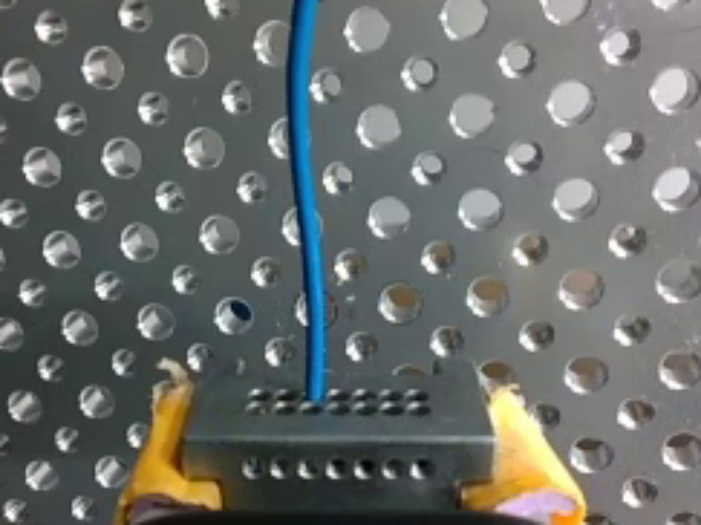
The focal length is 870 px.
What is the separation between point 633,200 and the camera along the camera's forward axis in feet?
0.613

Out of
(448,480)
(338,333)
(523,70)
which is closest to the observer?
(448,480)

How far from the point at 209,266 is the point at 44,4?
6.8cm

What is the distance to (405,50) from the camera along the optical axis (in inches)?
7.30

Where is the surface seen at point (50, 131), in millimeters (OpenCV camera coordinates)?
(-70, -30, 201)

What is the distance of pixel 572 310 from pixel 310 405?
0.095 metres

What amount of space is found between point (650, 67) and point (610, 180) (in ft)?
0.077

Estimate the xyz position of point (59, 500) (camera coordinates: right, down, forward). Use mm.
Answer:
(-78, 64, 228)

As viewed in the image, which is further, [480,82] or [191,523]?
[480,82]

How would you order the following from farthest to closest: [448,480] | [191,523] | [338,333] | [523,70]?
1. [338,333]
2. [523,70]
3. [448,480]
4. [191,523]

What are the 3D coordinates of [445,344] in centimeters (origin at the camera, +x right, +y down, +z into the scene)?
(2.2, 1.9, 20.3)

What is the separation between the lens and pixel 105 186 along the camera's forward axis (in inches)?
7.99

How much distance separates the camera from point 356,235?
19.7 centimetres

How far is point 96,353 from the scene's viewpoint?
0.215 meters

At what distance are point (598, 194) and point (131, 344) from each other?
11.5 centimetres

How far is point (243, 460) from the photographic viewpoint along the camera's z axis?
11.2 cm

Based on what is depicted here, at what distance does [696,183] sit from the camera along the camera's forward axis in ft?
0.604

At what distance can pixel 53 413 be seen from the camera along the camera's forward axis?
221 millimetres

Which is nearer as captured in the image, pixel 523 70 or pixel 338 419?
pixel 338 419

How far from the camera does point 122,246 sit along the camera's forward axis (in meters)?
0.206

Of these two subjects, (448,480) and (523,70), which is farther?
(523,70)

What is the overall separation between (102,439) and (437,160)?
111 millimetres

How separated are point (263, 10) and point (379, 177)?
4.3 cm
